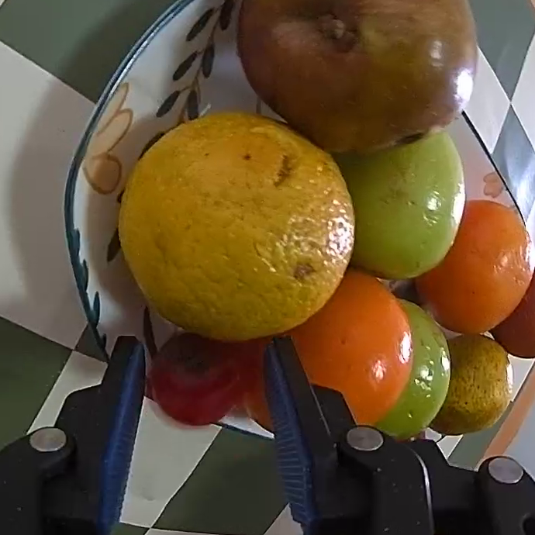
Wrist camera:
Q1. A person faces the camera. To push the green fruit @ 405,192 toward the dimpled yellow citrus @ 233,213, which way should they slide it, their left or right?
A1. right

Q2. Suppose a bug flipped the camera feed horizontally. Would the green fruit @ 405,192 then show up to the right or left of the dimpled yellow citrus @ 233,213?
A2. left

